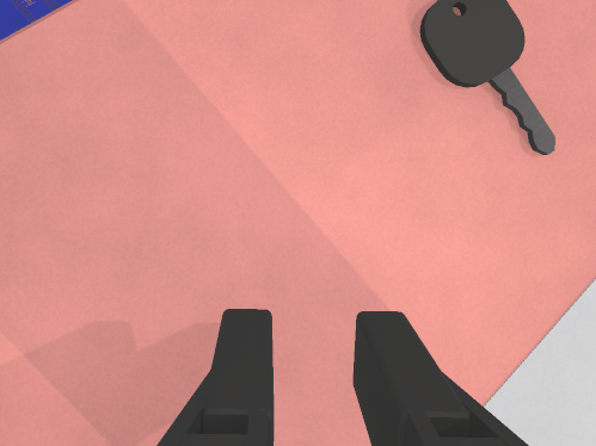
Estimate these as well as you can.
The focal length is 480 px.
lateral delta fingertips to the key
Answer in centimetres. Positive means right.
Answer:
5.2
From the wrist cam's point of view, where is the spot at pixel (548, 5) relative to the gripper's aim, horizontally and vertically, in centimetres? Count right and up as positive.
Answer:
(7.4, 7.7)
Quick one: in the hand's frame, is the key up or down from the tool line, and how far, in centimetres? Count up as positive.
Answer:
6.2
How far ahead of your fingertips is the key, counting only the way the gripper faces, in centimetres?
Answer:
4.9
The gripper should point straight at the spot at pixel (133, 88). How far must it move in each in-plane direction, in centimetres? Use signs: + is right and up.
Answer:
(-4.4, 5.2)
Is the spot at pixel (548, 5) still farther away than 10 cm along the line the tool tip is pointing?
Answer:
nope
